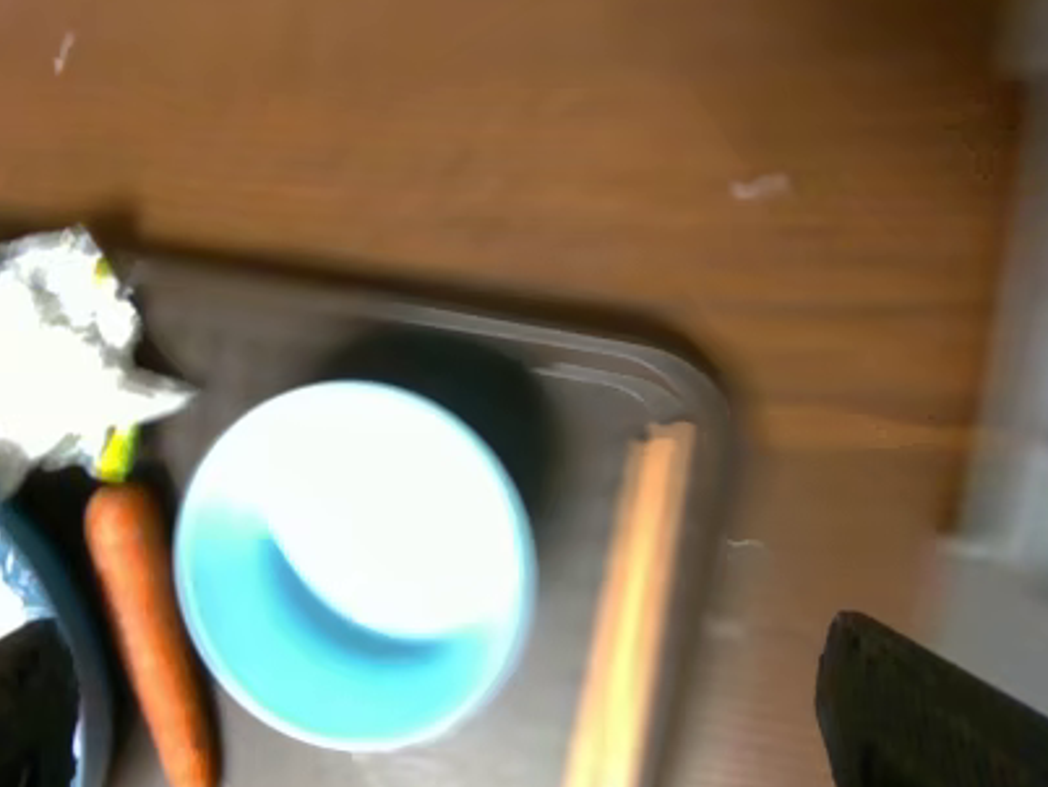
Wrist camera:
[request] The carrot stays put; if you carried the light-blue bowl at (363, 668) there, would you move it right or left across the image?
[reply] left
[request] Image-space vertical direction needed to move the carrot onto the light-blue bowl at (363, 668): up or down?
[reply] down
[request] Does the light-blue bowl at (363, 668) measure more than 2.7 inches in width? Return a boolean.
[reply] true
